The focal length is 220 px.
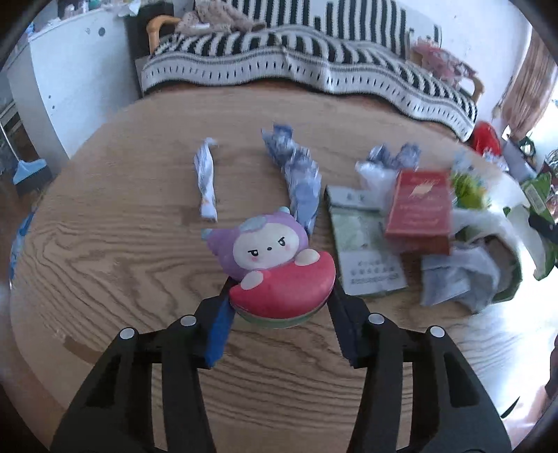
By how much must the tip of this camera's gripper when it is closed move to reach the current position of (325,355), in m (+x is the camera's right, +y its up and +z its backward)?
(0.033, -0.060, -0.002)

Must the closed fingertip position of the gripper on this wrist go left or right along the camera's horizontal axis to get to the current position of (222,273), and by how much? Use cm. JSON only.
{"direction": "left", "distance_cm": 4.5}

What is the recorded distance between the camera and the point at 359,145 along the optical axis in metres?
0.271

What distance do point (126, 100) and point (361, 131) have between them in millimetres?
1557

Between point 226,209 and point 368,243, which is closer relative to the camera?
point 368,243

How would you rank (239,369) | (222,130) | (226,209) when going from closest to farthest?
1. (239,369)
2. (226,209)
3. (222,130)

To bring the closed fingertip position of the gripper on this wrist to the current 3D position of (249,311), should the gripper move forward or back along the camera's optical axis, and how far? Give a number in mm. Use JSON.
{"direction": "back", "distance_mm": 36}

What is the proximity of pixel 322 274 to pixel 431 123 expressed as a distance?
111.4cm

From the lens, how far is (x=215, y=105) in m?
0.306

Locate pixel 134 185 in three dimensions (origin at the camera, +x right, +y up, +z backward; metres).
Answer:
(-0.167, 0.046, -0.203)

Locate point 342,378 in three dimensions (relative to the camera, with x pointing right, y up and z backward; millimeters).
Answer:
(46, -112, -123)

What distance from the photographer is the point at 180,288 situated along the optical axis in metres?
0.151

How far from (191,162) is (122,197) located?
0.092 meters

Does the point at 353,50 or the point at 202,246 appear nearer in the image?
the point at 202,246

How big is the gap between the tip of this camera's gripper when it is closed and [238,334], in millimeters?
52

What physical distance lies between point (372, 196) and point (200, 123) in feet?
0.830

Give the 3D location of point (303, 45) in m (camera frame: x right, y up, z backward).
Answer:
(0.093, 0.710, -0.615)

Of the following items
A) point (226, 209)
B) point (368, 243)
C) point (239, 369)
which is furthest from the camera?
point (226, 209)

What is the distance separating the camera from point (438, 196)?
148 millimetres

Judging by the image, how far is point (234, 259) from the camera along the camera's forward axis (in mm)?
114

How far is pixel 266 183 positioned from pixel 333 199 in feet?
0.231

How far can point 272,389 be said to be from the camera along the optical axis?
11.7 cm

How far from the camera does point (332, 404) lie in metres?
0.111

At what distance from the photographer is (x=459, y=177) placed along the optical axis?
20.3cm

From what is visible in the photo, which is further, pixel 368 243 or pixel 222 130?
pixel 222 130

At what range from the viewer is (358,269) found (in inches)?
6.24

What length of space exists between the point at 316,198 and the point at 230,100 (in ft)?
0.844
